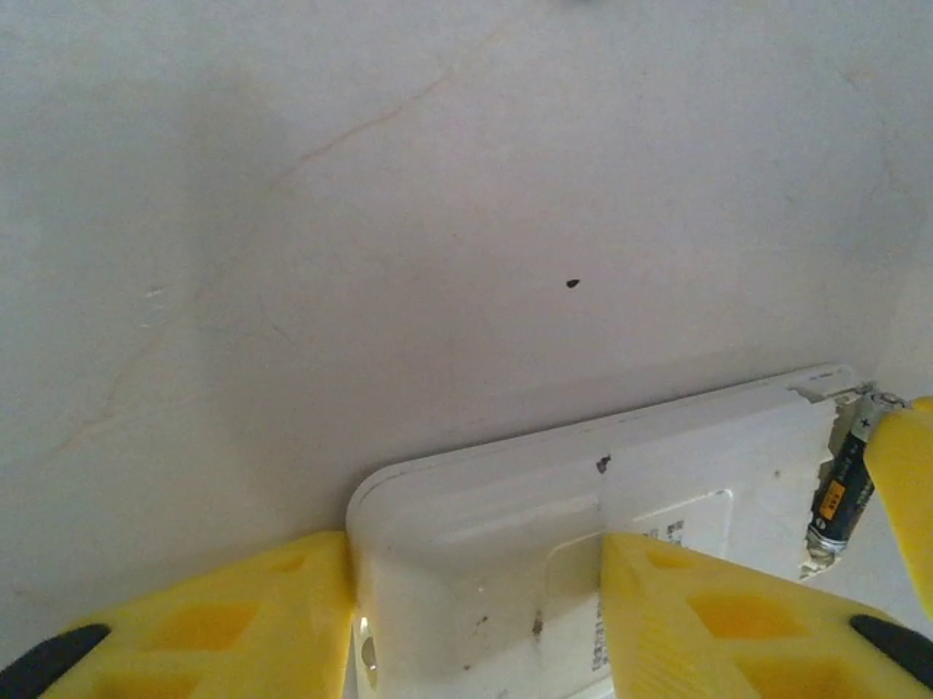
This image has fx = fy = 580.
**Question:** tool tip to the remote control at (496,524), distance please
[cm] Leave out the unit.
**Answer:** 1.3

